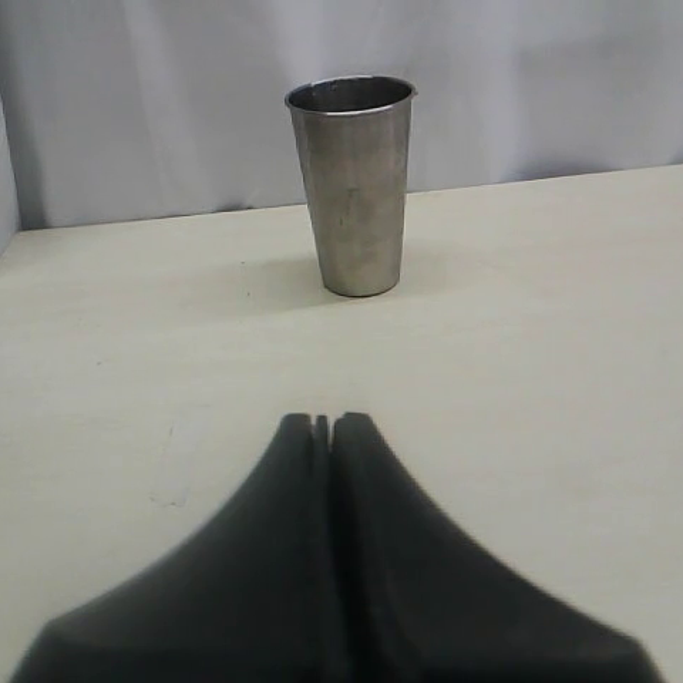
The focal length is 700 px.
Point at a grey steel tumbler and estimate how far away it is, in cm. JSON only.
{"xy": [353, 121], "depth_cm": 44.0}
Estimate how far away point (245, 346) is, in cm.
47.6
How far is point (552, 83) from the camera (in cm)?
63.6
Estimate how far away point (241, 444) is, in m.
0.391
